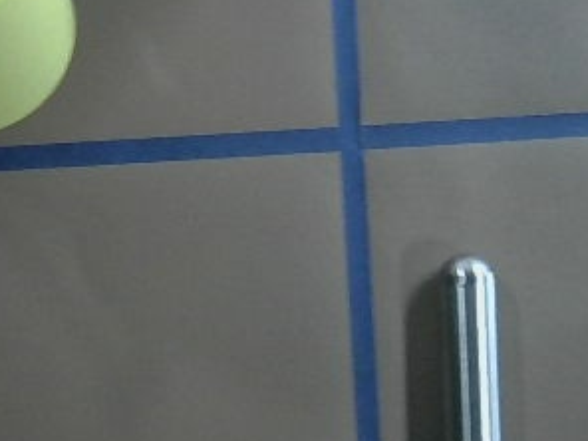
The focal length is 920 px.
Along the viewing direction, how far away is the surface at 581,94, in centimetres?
37.6 cm.
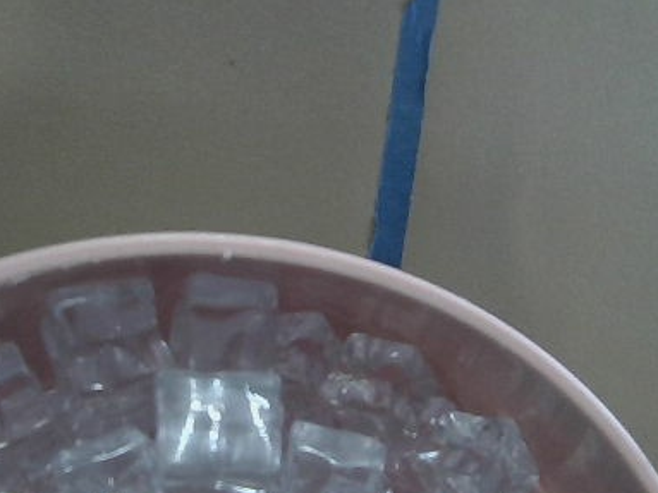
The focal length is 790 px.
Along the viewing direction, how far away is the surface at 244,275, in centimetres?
16.5 cm.
